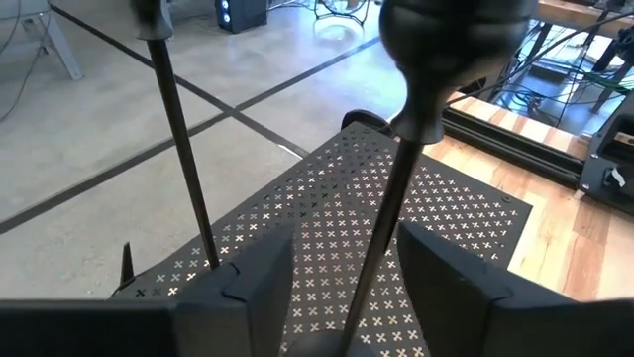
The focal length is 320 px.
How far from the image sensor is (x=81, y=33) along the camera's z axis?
3.193 m

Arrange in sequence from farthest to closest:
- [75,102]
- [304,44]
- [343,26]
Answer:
[343,26] → [304,44] → [75,102]

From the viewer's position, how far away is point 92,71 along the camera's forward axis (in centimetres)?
262.3

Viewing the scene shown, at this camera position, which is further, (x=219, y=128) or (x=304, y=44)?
(x=304, y=44)

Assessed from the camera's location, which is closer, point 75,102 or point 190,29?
point 75,102

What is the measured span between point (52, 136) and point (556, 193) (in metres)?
2.564

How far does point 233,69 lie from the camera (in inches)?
106.95

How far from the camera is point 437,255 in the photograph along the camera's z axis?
0.258ft

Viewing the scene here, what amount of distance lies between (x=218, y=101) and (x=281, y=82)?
548mm

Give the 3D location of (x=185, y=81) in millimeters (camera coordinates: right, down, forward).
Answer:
(-1063, -798, 2538)

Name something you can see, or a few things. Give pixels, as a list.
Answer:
- black stemmed holder [397,170]

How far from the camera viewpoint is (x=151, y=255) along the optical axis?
140.5 centimetres

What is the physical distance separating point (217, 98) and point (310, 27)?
178.3cm

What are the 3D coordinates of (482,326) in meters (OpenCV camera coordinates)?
(0.032, 0.028, 0.061)

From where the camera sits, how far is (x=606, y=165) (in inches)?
21.81

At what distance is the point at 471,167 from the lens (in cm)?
58.6

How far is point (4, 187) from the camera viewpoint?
5.469 feet

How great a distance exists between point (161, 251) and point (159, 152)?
0.753 m
